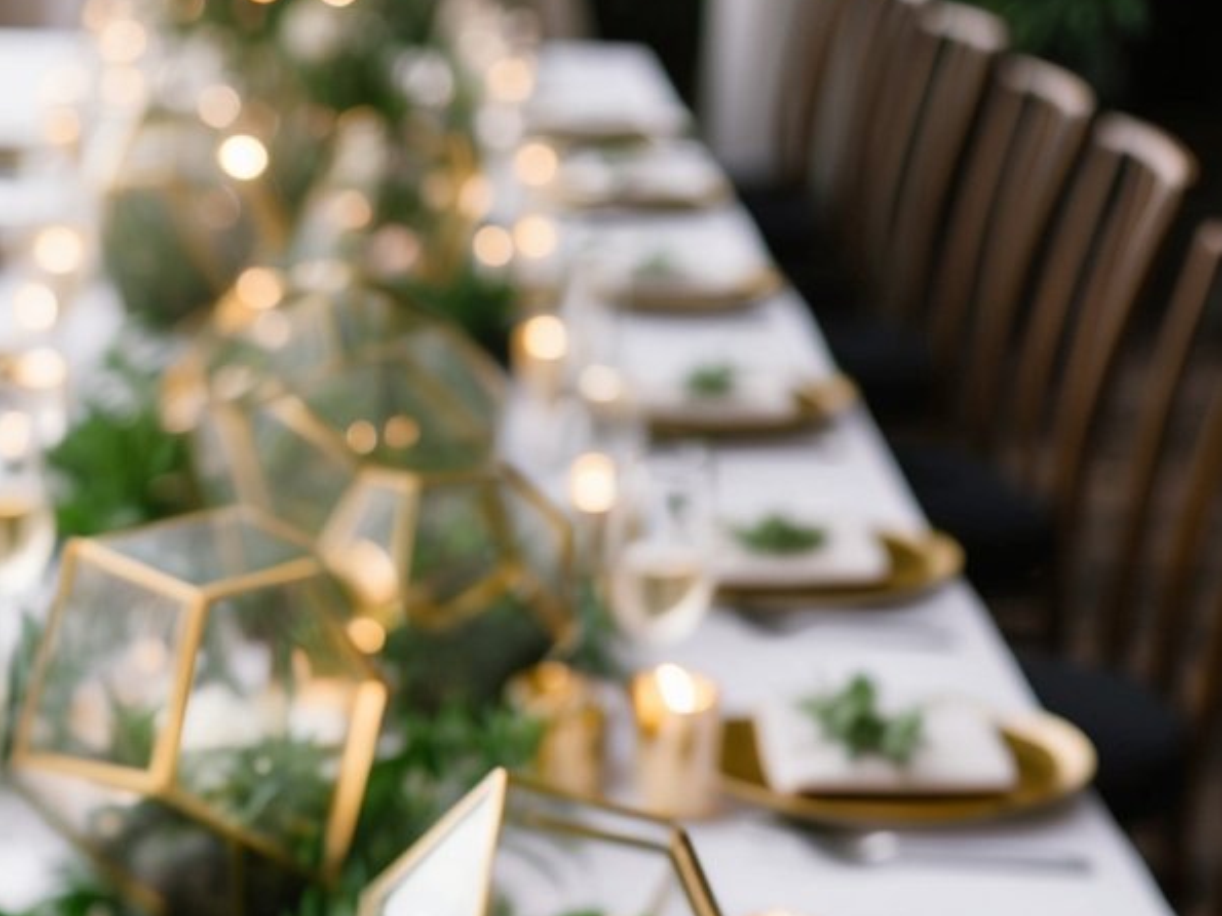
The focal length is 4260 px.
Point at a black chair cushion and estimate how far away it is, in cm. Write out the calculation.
Position in the image: (1118, 732)
Edges: (1038, 650), (1177, 804)
Span in the image = sqrt((1177 - 1038)^2 + (804 - 650)^2) = 207 px
Physical span ≈ 17.9 cm
Depth = focal length * physical span / span in the image = 4260 * 17.9 / 207 = 368.4 cm
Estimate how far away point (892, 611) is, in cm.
325.8
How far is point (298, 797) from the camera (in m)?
2.500
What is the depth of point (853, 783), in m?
2.803
